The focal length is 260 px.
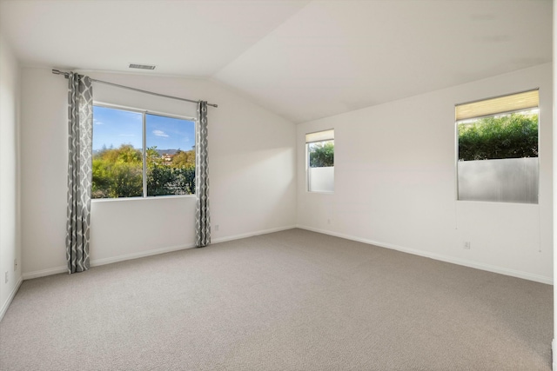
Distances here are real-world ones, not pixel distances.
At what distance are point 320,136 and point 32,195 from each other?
5212mm

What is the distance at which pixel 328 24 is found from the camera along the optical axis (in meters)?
3.10

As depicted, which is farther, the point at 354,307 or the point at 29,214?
the point at 29,214

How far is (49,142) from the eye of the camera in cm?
350

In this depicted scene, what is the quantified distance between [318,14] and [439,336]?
3.41m

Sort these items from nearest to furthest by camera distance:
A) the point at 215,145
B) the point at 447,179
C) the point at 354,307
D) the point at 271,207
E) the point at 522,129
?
the point at 354,307 → the point at 522,129 → the point at 447,179 → the point at 215,145 → the point at 271,207

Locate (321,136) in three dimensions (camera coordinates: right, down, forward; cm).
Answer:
(102, -115, 613)

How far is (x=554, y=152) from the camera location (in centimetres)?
170

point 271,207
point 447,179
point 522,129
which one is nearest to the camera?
point 522,129

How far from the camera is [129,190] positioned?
4266mm

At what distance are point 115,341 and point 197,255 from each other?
230cm

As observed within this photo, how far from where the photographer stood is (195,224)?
194 inches

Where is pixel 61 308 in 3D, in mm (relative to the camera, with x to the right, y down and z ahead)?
(-2184, 1243, 2602)

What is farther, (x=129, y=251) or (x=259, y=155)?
(x=259, y=155)

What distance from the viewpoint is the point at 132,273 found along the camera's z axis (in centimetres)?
357

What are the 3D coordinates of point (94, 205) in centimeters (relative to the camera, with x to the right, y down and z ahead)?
(-276, 30, 388)

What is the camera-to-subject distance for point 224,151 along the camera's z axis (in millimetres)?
5332

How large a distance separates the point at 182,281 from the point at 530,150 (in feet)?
15.5

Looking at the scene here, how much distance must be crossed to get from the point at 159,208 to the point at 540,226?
5475mm

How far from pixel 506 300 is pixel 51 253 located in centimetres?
558

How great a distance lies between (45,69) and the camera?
3494mm

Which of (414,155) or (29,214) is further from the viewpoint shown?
(414,155)

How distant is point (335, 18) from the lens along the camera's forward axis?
2986 mm
